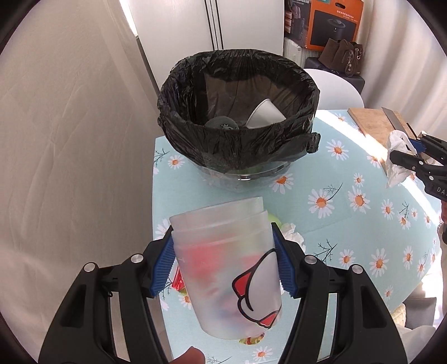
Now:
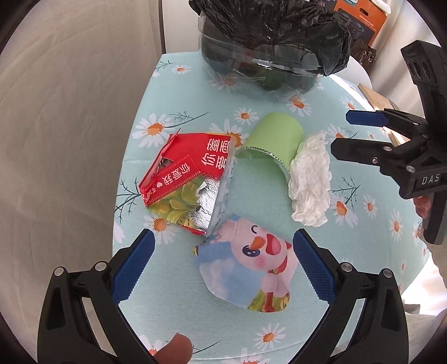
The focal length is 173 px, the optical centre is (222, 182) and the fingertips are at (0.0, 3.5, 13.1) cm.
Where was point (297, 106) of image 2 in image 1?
[280, 183]
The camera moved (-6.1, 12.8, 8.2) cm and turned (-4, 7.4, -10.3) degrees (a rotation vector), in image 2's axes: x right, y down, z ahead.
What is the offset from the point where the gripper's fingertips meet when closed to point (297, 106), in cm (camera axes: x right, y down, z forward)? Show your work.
In image 1: (280, 183)
Lens distortion: too large to triangulate
Depth ≈ 26.3 cm
Right of the camera ≈ 13.2 cm
Down from the camera ≈ -13.3 cm
From the fingertips = (right, down, depth) − fingertips = (13.2, -13.3, 26.3) − (0.0, 3.5, 13.1) = (13.2, -16.8, 13.2) cm
Would closing now pinch that exact spot? no
